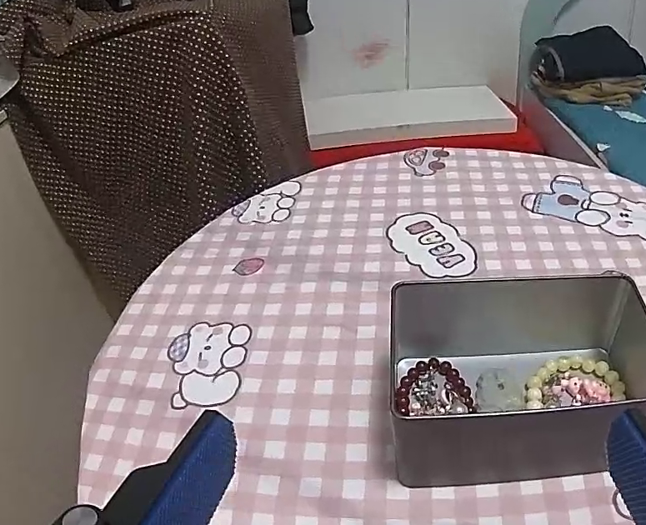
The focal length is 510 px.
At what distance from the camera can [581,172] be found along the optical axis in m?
0.494

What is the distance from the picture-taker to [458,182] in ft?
1.651

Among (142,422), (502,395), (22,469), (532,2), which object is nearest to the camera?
(502,395)

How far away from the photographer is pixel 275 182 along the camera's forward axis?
3.364 feet

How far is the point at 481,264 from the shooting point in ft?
1.312

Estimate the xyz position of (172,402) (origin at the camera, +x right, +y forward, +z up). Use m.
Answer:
(-0.105, 0.333, -0.092)

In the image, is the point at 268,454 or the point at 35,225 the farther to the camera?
the point at 35,225

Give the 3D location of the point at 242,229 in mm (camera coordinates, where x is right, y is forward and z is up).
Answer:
(-77, 486, 31)

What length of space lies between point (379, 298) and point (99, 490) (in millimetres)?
243

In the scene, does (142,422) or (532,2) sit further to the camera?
(532,2)

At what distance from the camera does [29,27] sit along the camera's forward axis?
0.824m

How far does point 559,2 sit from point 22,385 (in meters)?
1.789

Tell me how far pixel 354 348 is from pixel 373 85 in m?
1.435

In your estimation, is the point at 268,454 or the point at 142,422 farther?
the point at 142,422

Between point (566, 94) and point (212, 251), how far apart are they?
50.79 inches

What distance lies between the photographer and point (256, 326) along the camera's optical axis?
15.03 inches

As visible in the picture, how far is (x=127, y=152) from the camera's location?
92.8cm

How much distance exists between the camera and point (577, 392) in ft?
0.923

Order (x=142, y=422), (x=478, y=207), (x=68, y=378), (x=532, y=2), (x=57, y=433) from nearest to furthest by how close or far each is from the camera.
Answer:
(x=142, y=422) < (x=478, y=207) < (x=57, y=433) < (x=68, y=378) < (x=532, y=2)

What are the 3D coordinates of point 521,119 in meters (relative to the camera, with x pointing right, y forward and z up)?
(0.642, 1.576, 0.482)

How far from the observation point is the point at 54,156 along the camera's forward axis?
3.110ft

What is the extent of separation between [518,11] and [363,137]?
683 mm

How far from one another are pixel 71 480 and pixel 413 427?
3.188 ft
